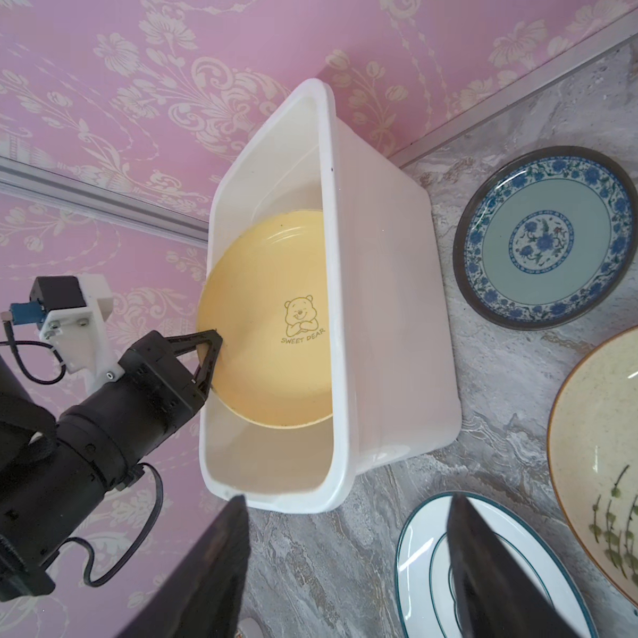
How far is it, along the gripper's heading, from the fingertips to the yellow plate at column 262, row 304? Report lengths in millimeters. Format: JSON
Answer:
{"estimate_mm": 278}
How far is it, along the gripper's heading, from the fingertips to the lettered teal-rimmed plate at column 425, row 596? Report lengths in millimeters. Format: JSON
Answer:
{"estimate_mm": 135}
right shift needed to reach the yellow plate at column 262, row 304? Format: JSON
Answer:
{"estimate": false}
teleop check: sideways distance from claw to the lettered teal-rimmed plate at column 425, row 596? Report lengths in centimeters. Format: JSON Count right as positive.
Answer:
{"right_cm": 7.9}
